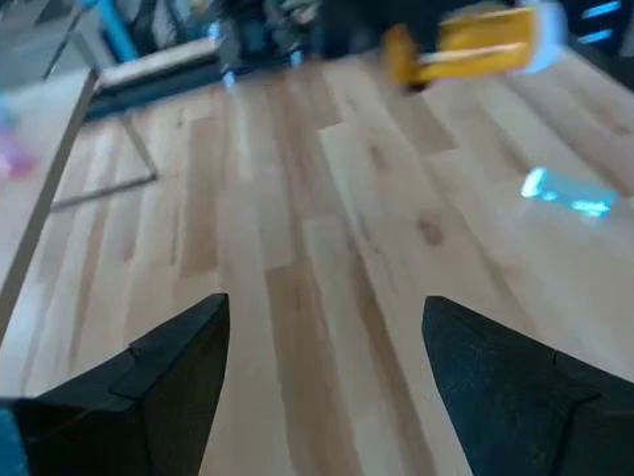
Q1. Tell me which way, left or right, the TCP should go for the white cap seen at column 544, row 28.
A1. Relative to the gripper, the white cap seen at column 544, row 28 is on the right.

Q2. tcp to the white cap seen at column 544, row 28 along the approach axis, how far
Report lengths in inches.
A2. Along the gripper's pointing direction, the white cap seen at column 544, row 28 lies ahead of the fingertips by 4.0 in.

